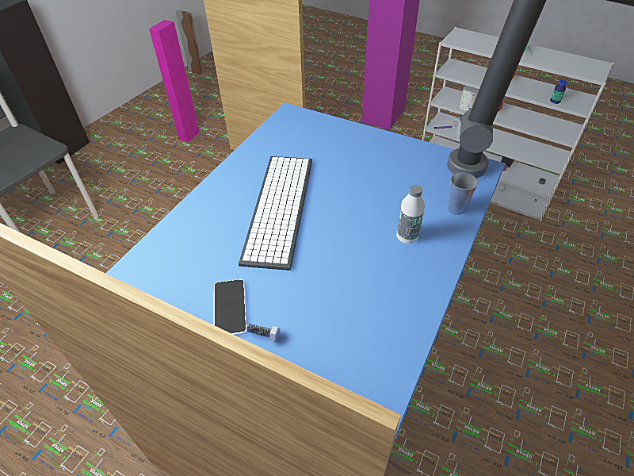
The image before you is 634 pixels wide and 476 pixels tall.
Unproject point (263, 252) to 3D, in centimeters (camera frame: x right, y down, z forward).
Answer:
(-13.4, 3.7, 118.3)

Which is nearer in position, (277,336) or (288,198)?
(277,336)

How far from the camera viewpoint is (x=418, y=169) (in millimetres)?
1425

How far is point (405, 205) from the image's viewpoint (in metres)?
1.14

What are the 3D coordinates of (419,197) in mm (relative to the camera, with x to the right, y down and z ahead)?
(245, -97, 1128)

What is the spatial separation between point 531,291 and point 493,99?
4.287 feet

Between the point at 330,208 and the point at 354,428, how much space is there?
2.612ft

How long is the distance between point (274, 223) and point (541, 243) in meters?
1.74

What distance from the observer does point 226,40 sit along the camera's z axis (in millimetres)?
2463

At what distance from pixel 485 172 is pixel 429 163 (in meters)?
0.16

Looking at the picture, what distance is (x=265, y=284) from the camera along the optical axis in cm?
113.7

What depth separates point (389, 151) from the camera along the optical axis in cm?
148.8

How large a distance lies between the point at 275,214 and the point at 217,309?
0.32m

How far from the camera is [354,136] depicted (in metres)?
1.55

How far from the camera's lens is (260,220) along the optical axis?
1.26 metres

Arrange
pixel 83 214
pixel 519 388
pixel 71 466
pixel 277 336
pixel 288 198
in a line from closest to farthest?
1. pixel 277 336
2. pixel 288 198
3. pixel 71 466
4. pixel 519 388
5. pixel 83 214

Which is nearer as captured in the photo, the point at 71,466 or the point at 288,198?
the point at 288,198

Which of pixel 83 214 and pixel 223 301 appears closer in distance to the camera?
pixel 223 301

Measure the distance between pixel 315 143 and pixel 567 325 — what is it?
143.9cm

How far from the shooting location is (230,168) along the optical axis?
1440 millimetres

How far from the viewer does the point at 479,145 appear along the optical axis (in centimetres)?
130.9

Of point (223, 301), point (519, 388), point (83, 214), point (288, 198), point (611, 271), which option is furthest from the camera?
point (83, 214)

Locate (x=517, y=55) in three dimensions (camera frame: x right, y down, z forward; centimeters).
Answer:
(47.9, -43.6, 113.2)
